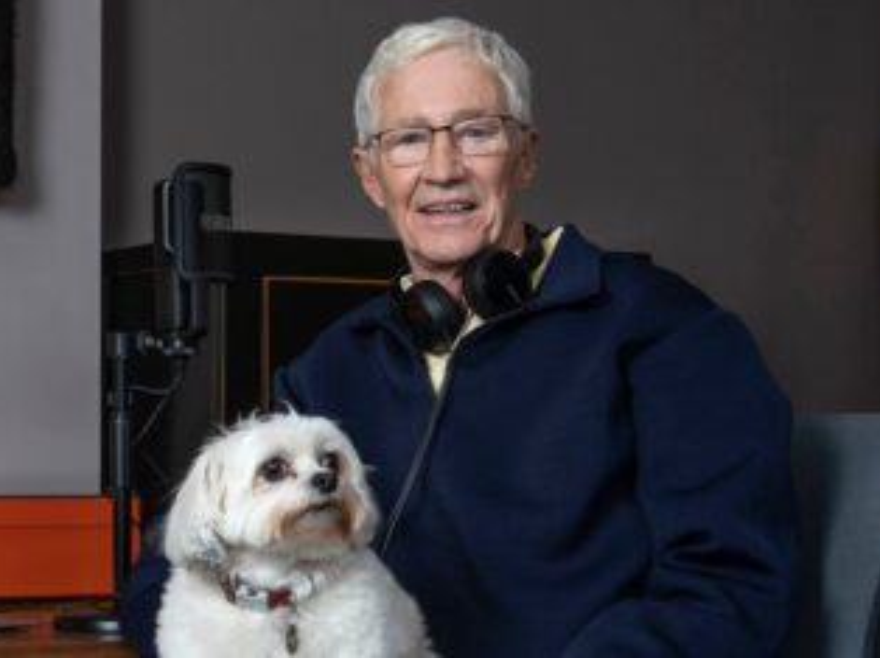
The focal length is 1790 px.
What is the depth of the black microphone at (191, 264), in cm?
238.7
